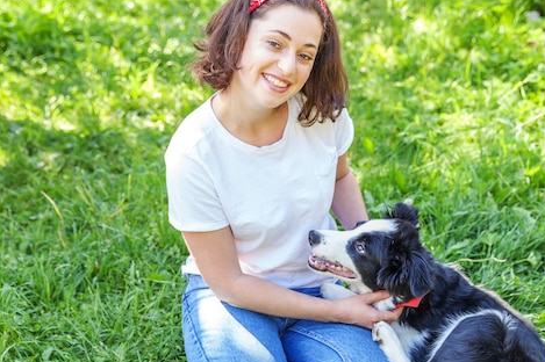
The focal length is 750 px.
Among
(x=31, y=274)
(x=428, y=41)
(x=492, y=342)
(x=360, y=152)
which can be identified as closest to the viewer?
(x=492, y=342)

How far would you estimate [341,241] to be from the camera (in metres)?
2.74

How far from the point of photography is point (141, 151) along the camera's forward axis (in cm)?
440

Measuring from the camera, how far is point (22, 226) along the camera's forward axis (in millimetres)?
3858

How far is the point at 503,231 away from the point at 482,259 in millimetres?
236

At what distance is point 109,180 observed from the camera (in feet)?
13.7

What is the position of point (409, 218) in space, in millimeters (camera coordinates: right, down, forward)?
(531, 146, 2880)

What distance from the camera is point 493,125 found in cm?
412

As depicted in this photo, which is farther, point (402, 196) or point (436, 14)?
point (436, 14)

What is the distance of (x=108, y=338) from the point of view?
308cm

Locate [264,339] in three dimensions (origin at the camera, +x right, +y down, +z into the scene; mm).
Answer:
(-29, 561, 2639)

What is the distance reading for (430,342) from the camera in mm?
2741

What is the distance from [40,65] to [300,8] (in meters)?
3.18

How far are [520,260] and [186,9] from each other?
3613 mm

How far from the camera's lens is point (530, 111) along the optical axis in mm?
4173

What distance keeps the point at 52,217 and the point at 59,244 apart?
256 millimetres

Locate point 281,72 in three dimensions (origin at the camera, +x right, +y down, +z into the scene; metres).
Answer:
(0.03, -0.36, 2.50)

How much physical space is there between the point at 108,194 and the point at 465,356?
2223 mm

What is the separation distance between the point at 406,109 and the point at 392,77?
492 millimetres

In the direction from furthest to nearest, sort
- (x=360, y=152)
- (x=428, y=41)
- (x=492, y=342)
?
1. (x=428, y=41)
2. (x=360, y=152)
3. (x=492, y=342)

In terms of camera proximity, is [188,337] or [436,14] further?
[436,14]

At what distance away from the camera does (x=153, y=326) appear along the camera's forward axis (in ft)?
10.2

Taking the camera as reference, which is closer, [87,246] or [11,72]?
[87,246]
